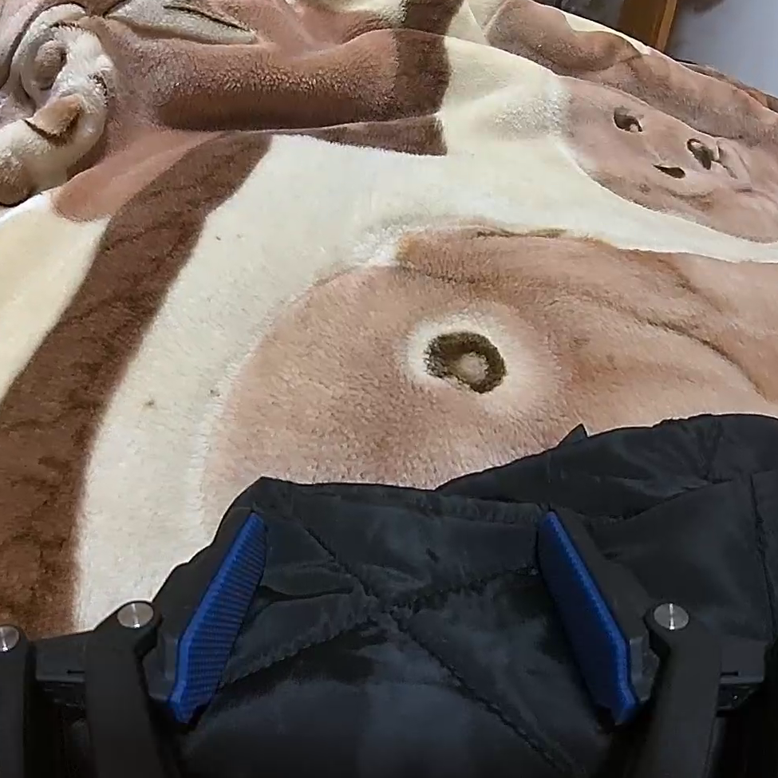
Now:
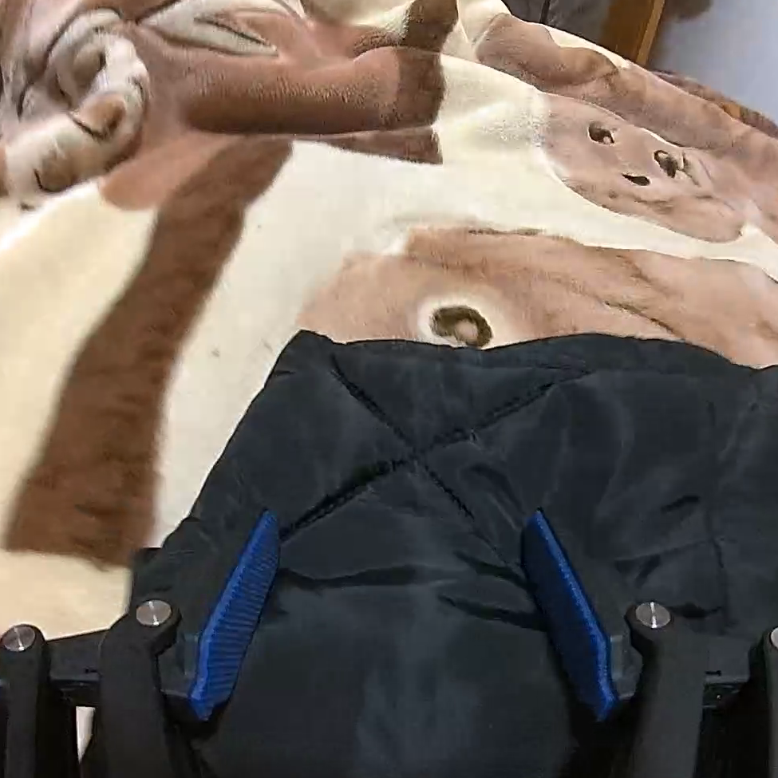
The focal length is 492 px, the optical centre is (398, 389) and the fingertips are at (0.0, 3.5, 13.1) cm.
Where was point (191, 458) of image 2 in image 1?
[115, 546]
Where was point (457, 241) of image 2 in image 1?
[462, 247]
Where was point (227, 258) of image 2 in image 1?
[176, 277]
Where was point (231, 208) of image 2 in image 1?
[189, 216]
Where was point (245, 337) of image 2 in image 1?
[187, 381]
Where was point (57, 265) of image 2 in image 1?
out of view
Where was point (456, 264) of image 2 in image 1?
[460, 276]
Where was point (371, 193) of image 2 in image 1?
[358, 192]
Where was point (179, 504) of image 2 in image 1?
[100, 604]
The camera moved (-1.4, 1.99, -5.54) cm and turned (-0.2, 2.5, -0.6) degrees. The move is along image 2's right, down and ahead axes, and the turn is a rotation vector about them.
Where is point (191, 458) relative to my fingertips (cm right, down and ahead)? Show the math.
In image 1: (115, 546)
Lens distortion: too large to triangulate
Depth ≈ 18.3 cm
Right of the camera ≈ -8.3 cm
Down from the camera ≈ 2.8 cm
From the fingertips = (right, down, depth) − fingertips = (-8.3, 2.8, 18.3) − (0.0, 3.5, 13.1) = (-8.3, -0.7, 5.2) cm
Between the fingers? no
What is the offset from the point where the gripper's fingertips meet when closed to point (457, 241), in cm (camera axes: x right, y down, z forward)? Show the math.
In image 1: (462, 247)
Lens distortion: small
Corrected for the turn = (462, 247) rotated by (0.2, -2.5, 0.6) degrees = (442, 246)
Parallax in x = 442 − 457 = -15 px
Pixels from centre = 442 − 398 = 44 px
Depth = (focal length × move right − pixels from centre × move ahead) / parallax = (492 × (-1.4) − 44 × (-5.54)) / (-15) = (-688.8 − (-243.76)) / (-15) = -445.04 / (-15) = 29.7 cm
Right of the camera ≈ 3.7 cm
Down from the camera ≈ -9.3 cm
From the fingertips = (right, down, depth) − fingertips = (3.7, -9.3, 29.7) − (0.0, 3.5, 13.1) = (3.7, -12.8, 16.6) cm
Between the fingers? no
